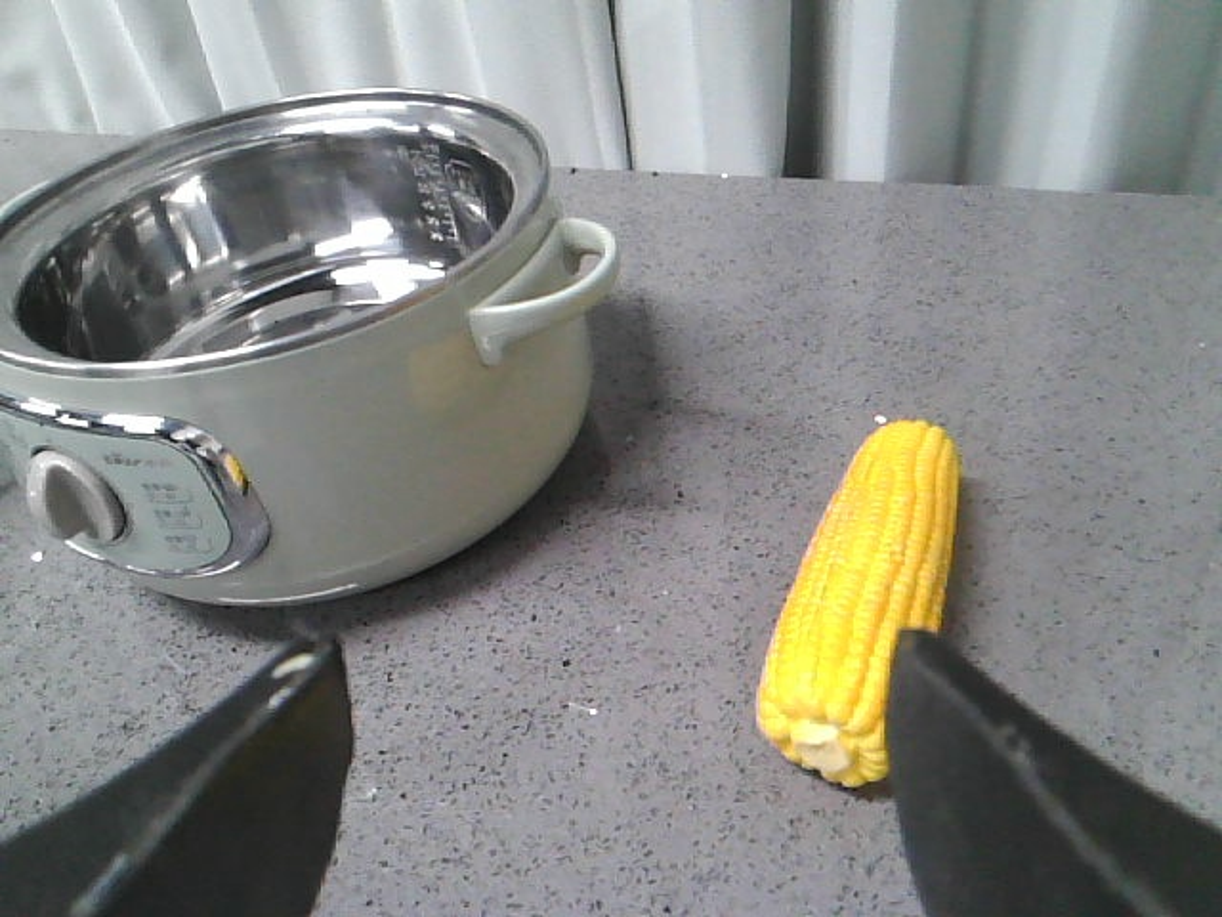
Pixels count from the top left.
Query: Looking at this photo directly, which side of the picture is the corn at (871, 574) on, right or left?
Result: Right
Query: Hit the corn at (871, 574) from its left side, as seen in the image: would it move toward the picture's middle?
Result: No
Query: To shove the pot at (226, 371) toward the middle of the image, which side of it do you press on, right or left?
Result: Left
